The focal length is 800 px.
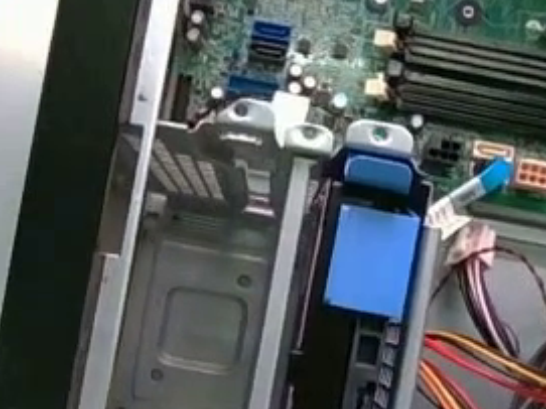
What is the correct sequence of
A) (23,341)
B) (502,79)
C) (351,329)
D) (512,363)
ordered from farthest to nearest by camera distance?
1. (502,79)
2. (512,363)
3. (351,329)
4. (23,341)

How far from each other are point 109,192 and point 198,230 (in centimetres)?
16.8

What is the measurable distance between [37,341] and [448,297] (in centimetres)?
21.2

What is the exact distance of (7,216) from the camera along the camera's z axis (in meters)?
0.365

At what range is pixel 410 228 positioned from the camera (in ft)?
0.673

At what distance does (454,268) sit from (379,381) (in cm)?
14.7

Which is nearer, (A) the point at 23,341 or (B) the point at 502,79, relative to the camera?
(A) the point at 23,341

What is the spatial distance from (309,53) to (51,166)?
7.31 inches

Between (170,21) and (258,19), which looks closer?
(170,21)

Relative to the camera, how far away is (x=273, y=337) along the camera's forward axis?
0.204m

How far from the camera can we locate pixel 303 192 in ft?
0.684

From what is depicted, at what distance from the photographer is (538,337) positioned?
0.352 m

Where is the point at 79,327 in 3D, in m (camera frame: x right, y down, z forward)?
(-0.045, 0.029, 0.185)

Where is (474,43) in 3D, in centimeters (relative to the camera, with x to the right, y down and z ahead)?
(8.6, -6.8, 35.0)

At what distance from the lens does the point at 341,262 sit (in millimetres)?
203

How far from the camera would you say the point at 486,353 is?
0.926 ft

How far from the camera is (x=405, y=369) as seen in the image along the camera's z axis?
20.9 centimetres

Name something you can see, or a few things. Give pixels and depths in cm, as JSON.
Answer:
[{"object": "disk", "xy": [335, 397], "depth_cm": 20.3}]
